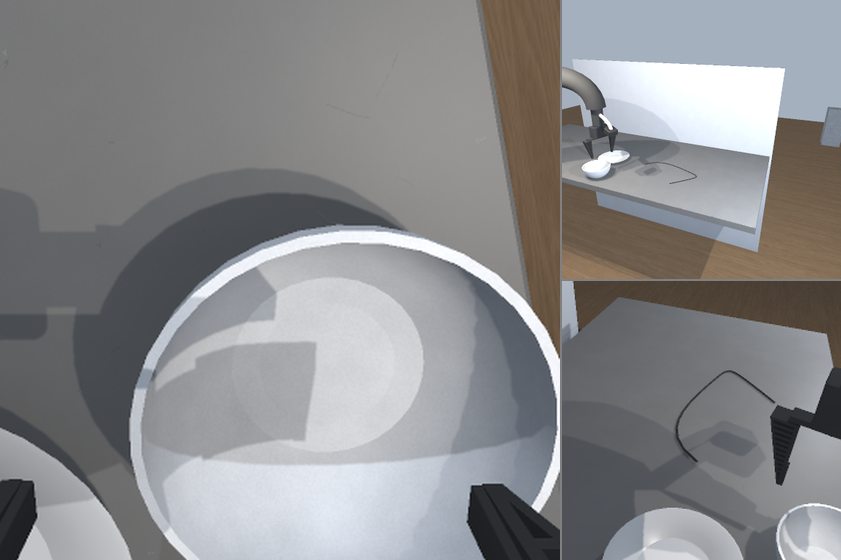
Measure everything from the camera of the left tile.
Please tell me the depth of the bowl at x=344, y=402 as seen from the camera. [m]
0.237 meters
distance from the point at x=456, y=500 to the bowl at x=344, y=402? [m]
0.046 meters
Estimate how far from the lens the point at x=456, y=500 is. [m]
0.220 meters
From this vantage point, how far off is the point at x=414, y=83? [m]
0.210 meters
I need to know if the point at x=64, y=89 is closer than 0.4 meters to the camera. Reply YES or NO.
YES
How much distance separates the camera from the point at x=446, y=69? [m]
0.209 meters
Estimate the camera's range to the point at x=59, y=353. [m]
0.231 meters
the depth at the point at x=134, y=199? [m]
0.216 meters
